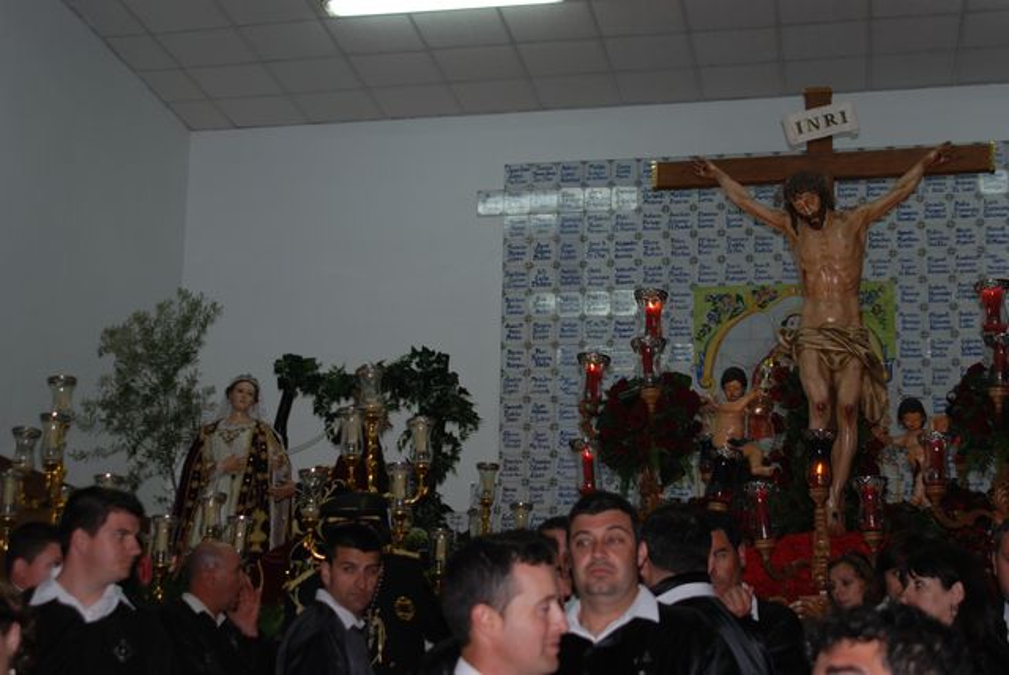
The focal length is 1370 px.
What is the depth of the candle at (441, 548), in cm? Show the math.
Edges: (441, 527), (440, 567)
Real size ≈ 19.4 cm
Size in pixels = √((441 − 440)² + (567 − 527)²) = 40 px
Distance from the camera = focal length × real size / size in pixels = 1370 × 19.4 / 40 = 664.4 cm
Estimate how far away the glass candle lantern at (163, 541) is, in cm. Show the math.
Edges: (163, 514), (159, 567)
Real size ≈ 26.2 cm
Size in pixels = √((163 − 159)² + (567 − 514)²) = 53 px
Distance from the camera = focal length × real size / size in pixels = 1370 × 26.2 / 53 = 677.2 cm
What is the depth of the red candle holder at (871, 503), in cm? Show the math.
Edges: (870, 475), (870, 531)
Real size ≈ 28.8 cm
Size in pixels = 531 − 475 = 56 px
Distance from the camera = focal length × real size / size in pixels = 1370 × 28.8 / 56 = 704.6 cm
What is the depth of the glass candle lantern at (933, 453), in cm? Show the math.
Edges: (934, 430), (934, 484)
Real size ≈ 27.7 cm
Size in pixels = 484 − 430 = 54 px
Distance from the camera = focal length × real size / size in pixels = 1370 × 27.7 / 54 = 702.8 cm
